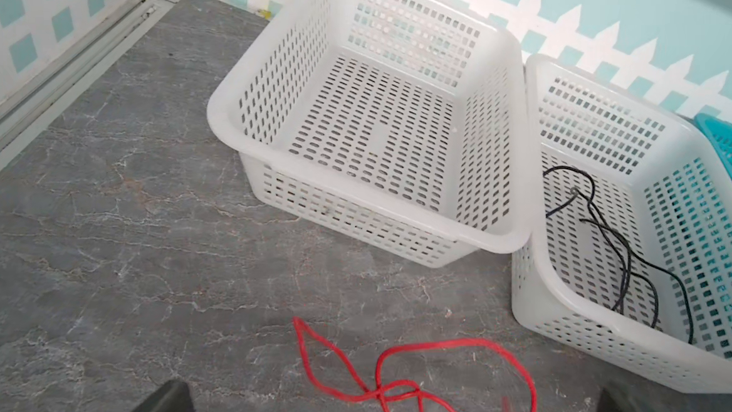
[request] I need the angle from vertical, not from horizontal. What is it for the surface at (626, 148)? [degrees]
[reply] 13
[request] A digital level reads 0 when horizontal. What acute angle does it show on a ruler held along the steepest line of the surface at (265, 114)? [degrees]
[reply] 75
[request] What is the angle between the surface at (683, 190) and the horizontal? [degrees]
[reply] 76
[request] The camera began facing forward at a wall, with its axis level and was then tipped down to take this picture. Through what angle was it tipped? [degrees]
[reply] 49
